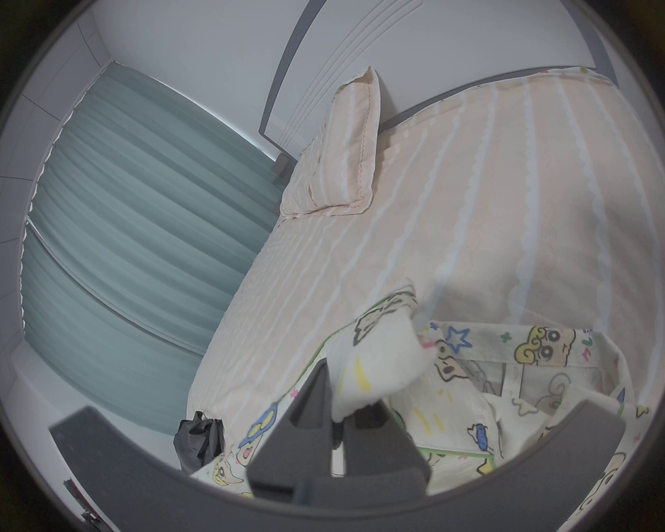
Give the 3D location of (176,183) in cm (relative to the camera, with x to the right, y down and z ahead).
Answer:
(-115.4, -61.9, 99.0)

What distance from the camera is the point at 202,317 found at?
4.137ft

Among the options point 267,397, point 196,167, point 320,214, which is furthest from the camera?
point 196,167

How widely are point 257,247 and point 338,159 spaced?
1.193 metres

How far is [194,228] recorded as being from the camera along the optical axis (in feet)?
3.707

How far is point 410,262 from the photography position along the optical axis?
0.213 metres

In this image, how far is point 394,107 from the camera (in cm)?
41.9

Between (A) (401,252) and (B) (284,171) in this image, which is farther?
(B) (284,171)

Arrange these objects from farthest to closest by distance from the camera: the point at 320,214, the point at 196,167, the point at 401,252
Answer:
1. the point at 196,167
2. the point at 320,214
3. the point at 401,252

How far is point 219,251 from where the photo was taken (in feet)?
4.121

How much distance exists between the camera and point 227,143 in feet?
3.683

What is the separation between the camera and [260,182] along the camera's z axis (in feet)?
4.468

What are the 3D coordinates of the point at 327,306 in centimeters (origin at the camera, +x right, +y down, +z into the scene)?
(-0.7, 6.6, 29.4)

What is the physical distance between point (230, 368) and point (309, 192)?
2.094 ft

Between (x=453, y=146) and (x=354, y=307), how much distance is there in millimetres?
328

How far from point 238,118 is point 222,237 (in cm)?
88.5

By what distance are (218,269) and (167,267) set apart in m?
0.410

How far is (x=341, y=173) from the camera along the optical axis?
39.3cm

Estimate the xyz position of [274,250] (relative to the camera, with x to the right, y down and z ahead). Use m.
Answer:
(-0.257, -0.070, 0.785)

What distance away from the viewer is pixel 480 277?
0.139 m

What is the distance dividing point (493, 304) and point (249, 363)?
1.679 ft

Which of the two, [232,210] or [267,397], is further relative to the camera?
[232,210]
